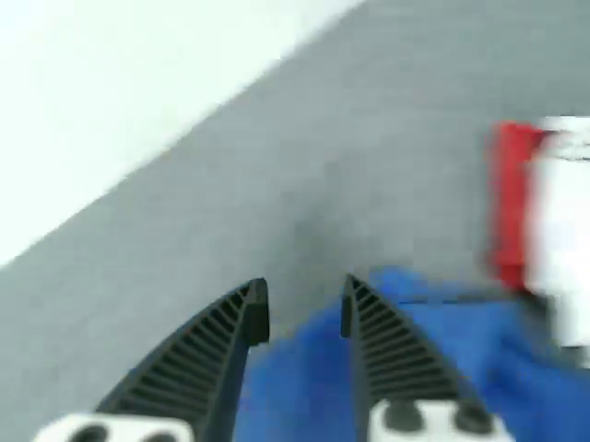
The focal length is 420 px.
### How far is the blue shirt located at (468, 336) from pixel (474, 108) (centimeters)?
21.7

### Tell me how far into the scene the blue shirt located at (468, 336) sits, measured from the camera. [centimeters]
20.9

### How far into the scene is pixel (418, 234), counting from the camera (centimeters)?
29.9

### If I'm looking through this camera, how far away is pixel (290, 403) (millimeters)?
255

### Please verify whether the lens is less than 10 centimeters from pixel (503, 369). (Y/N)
N.

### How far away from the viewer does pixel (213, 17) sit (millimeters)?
355

